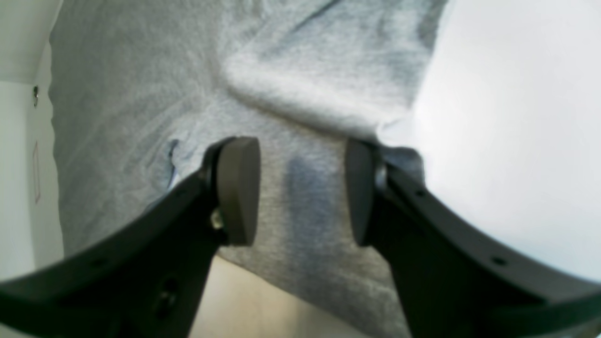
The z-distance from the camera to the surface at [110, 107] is 31.1 cm.
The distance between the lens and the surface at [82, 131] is 37.6 cm.
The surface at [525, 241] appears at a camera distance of 9.6 cm.
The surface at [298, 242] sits 13.3 cm from the camera.
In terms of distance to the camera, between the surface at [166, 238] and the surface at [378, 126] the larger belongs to the surface at [378, 126].
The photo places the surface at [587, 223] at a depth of 8.6 cm.
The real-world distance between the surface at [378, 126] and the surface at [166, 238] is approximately 8.3 cm.
